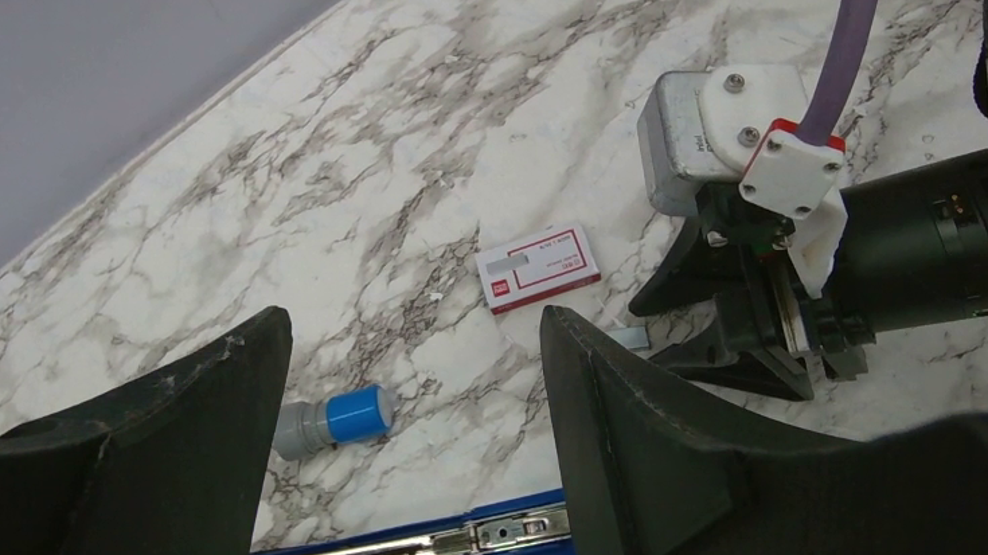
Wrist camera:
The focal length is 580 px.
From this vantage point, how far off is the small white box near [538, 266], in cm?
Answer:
I'd estimate 35.1 cm.
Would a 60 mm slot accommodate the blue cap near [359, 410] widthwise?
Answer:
Yes.
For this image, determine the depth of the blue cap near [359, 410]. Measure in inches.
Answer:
Approximately 12.9 in.
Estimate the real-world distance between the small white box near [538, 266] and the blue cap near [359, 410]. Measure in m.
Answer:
About 0.133 m.
